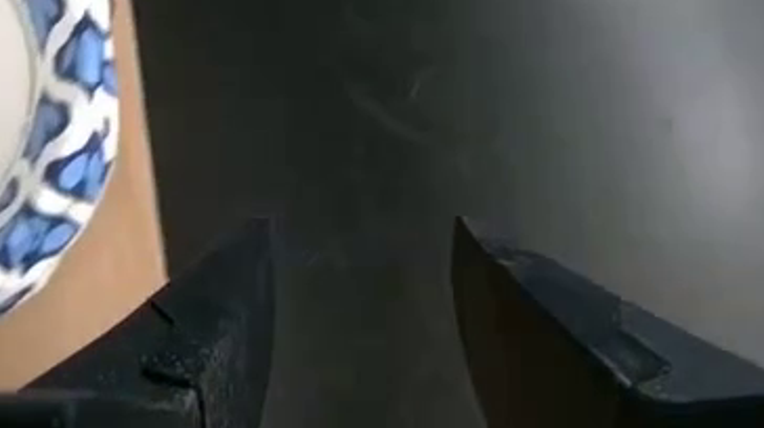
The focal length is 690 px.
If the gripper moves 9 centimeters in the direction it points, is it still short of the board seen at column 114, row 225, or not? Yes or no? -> yes
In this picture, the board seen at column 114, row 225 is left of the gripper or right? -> left
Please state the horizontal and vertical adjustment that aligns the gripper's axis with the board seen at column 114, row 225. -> 9.2 centimeters to the left; 7.2 centimeters down
